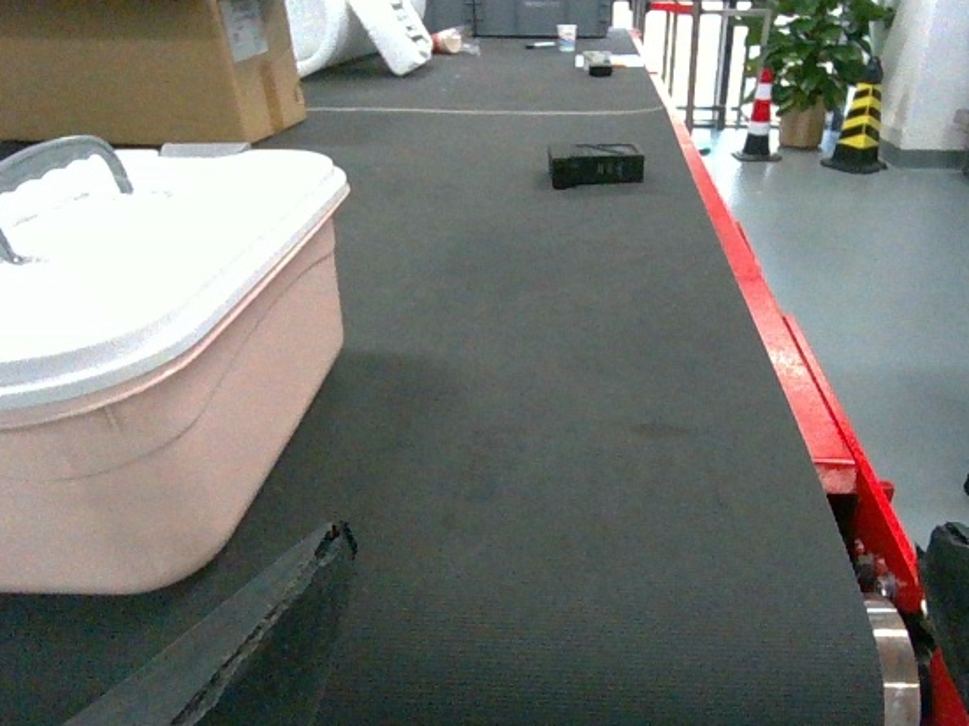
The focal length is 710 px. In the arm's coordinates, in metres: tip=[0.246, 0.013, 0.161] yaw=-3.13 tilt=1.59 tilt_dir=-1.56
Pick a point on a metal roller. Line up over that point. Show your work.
Metal roller: at (890, 677)
Spot straight below the gripper: below the picture
Gap right in the picture ≈ 0.148 m
Gap up in the picture ≈ 0.157 m
Picture right, in the arm's axes = (cos(yaw), sin(yaw)) = (cos(-3.13), sin(-3.13)) = (-1.000, -0.012)
Picture up, in the arm's axes = (-sin(yaw), cos(yaw)) = (0.012, -1.000)
Move = gap right × picture right + gap up × picture up = 0.148 × (-1.000, -0.012) + 0.157 × (0.012, -1.000) = (-0.146, -0.159) m
New position = tip + move = (0.246, 0.013) + (-0.146, -0.159) = (0.100, -0.146) m
Length of the move = √((-0.146)² + (-0.159)²) = 0.216 m
Lined up to begin with (within 0.02 m)? 0.216 ≥ 0.02, so no
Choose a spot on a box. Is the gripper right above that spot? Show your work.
Box: at (155, 442)
Spot straight below the gripper: below the picture
Gap right in the picture ≈ -0.195 m
Gap up in the picture ≈ 0.180 m
Picture right, in the arm's axes = (cos(yaw), sin(yaw)) = (cos(-3.13), sin(-3.13)) = (-1.000, -0.012)
Picture up, in the arm's axes = (-sin(yaw), cos(yaw)) = (0.012, -1.000)
Move = gap right × picture right + gap up × picture up = -0.195 × (-1.000, -0.012) + 0.180 × (0.012, -1.000) = (0.197, -0.178) m
New position = tip + move = (0.246, 0.013) + (0.197, -0.178) = (0.443, -0.165) m
Length of the move = √(0.197² + (-0.178)²) = 0.266 m
Lined up (within 0.02 m)? 0.266 ≥ 0.02, so no
